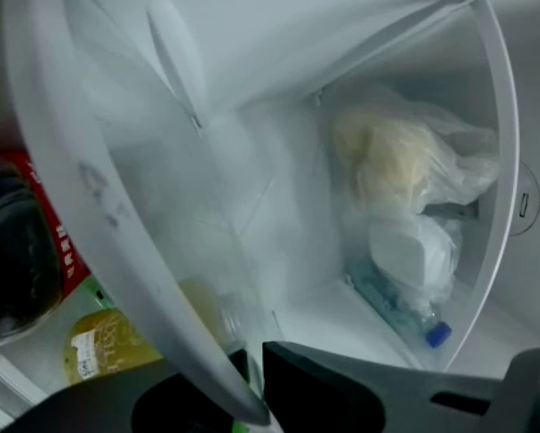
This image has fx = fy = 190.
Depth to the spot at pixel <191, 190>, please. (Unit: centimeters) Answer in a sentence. The camera is 30.4cm from the spot at pixel <191, 190>.
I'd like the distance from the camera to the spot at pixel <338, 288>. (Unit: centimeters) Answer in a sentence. It's about 41.2cm away.
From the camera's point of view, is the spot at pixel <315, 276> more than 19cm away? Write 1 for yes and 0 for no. 1
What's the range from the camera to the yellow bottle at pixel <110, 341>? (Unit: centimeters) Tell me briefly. About 9.6cm.
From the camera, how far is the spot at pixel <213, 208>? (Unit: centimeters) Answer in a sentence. Its depth is about 32.2cm.
